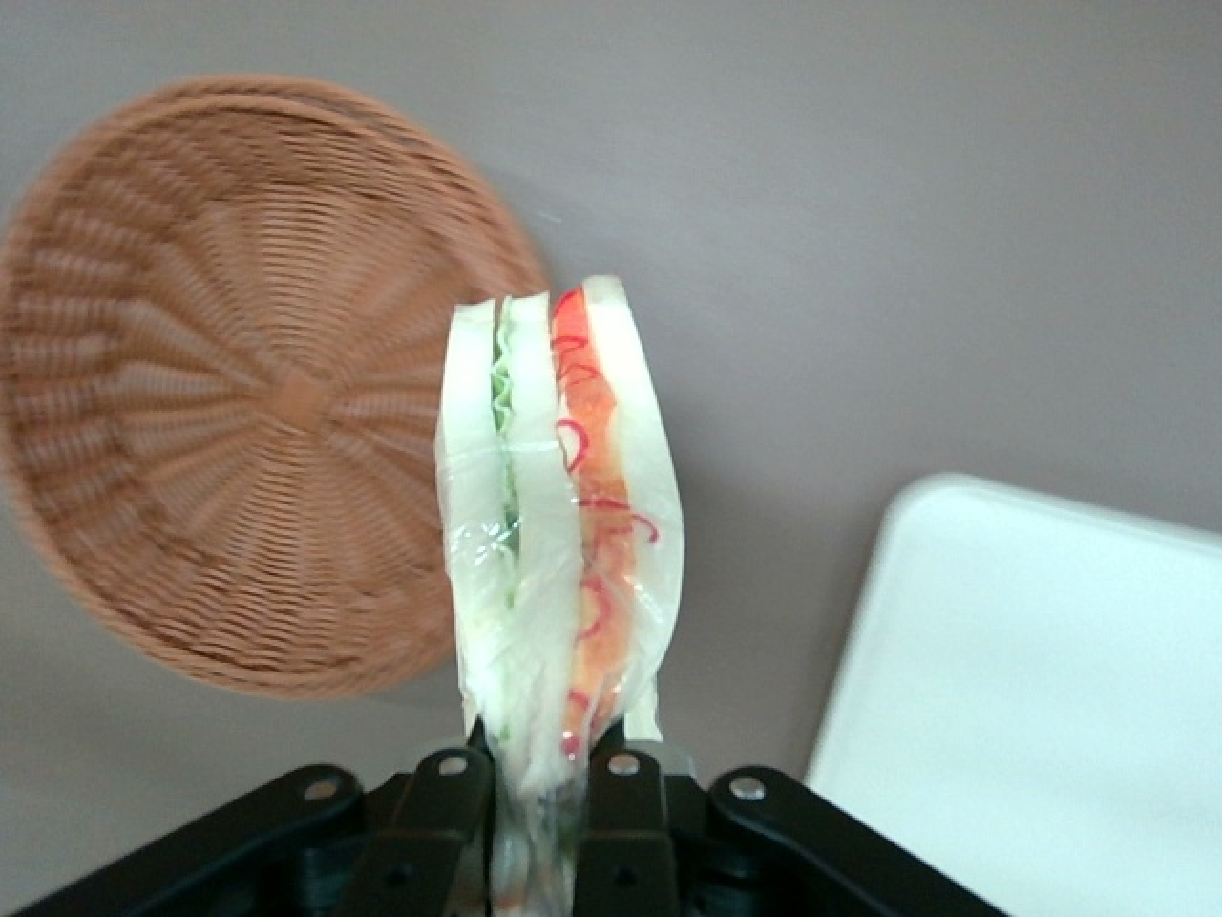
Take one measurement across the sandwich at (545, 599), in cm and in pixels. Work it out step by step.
Actual size ≈ 4.4 cm
Edge pixels: (455, 610), (680, 585)
Size in the image = √((680 − 455)² + (610 − 585)²) = 226 px
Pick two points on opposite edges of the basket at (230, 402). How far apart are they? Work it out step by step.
Actual size ≈ 28.8 cm
Edge pixels: (168, 663), (322, 84)
Size in the image = √((322 − 168)² + (663 − 84)²) = 599 px
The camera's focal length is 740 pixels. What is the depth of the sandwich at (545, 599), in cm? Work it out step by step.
Distance = focal length × actual size ÷ size in the image = 740 × 4.4 ÷ 226 = 14.4 cm
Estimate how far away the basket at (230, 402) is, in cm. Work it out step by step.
Distance = focal length × actual size ÷ size in the image = 740 × 28.8 ÷ 599 = 35.6 cm
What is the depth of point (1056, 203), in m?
0.359
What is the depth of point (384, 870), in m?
0.086
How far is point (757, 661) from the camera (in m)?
0.406
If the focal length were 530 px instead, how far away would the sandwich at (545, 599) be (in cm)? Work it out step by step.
Distance = focal length × actual size ÷ size in the image = 530 × 4.4 ÷ 226 = 10.3 cm
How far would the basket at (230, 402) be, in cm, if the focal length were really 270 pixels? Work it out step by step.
Distance = focal length × actual size ÷ size in the image = 270 × 28.8 ÷ 599 = 13.0 cm
